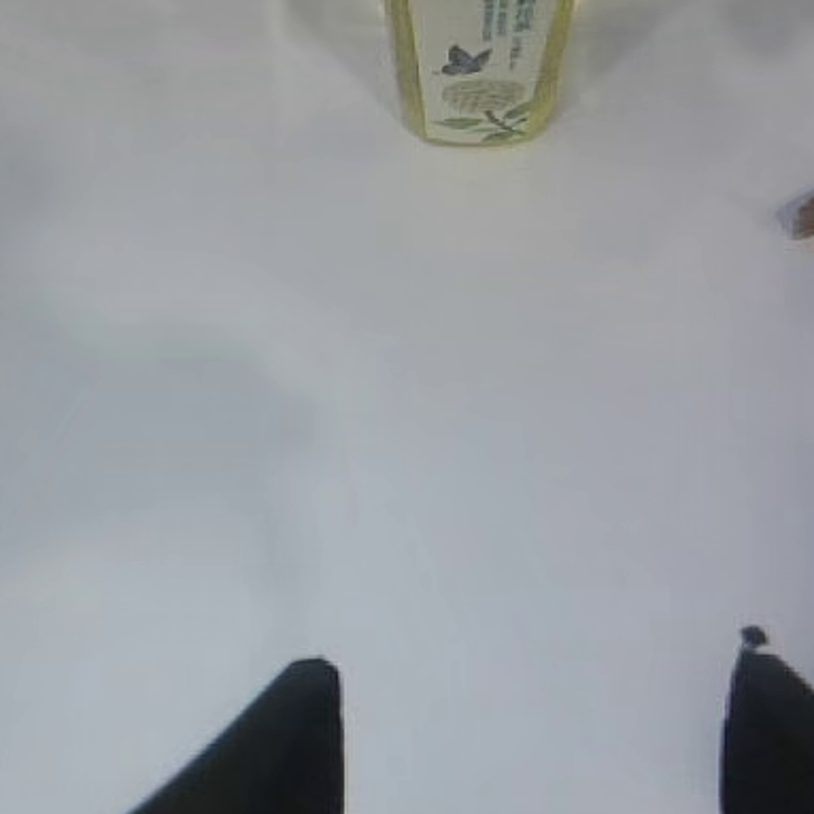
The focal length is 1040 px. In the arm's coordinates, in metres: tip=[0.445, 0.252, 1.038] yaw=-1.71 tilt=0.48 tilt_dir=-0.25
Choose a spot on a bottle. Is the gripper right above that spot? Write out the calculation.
Bottle: pixel (477, 43)
Spot straight below the gripper: (478, 617)
Error right in the image: about -0.005 m
Error up in the image: about 0.181 m
Image right, in the arm's axes = (cos(yaw), sin(yaw)) = (cos(-1.71), sin(-1.71)) = (-0.139, -0.990)
Image up, in the arm's axes = (-sin(yaw), cos(yaw)) = (0.990, -0.139)
Move = error right * image right + error up * image up = -0.005 * (-0.139, -0.990) + 0.181 * (0.990, -0.139) = (0.180, -0.020) m
Goal = tip + move = (0.445, 0.252) + (0.180, -0.020) = (0.625, 0.232) m
Distance to move = sqrt(0.180^2 + (-0.020)^2) = 0.181 m
Lined up (within 0.02 m)? 0.181 >= 0.02, so no
